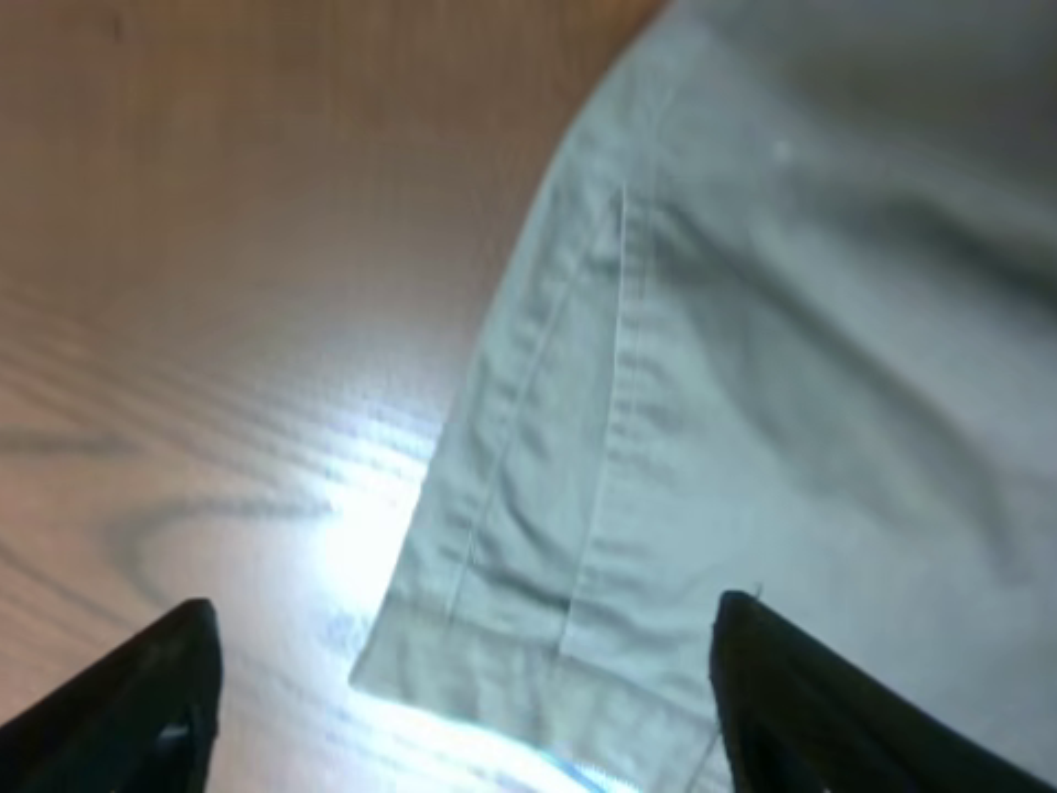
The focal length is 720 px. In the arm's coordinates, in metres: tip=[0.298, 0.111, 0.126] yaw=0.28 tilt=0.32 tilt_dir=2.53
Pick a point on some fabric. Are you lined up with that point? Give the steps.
Fabric: at (815, 406)
Going straight down, the gripper lands at: (552, 427)
Error right in the image ~ 0.077 m
Error up in the image ~ 0.011 m
Image right, in the arm's axes = (cos(yaw), sin(yaw)) = (cos(0.28), sin(0.28)) = (0.961, 0.276)
Image up, in the arm's axes = (-sin(yaw), cos(yaw)) = (-0.276, 0.961)
Move = error right * image right + error up * image up = 0.077 * (0.961, 0.276) + 0.011 * (-0.276, 0.961) = (0.071, 0.032) m
New position = tip + move = (0.298, 0.111) + (0.071, 0.032) = (0.369, 0.143) m
Length of the move = sqrt(0.071**2 + 0.032**2) = 0.078 m
Lined up (within 0.02 m)? 0.078 >= 0.02, so no
